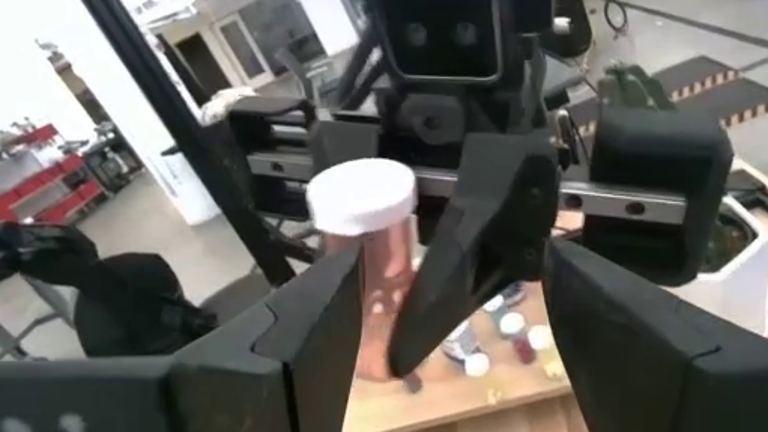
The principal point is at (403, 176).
> I need the 3D location of the bottle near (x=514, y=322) in the camera's coordinate frame (x right, y down, z forward). What is it in m?
(0.123, 0.168, 0.568)
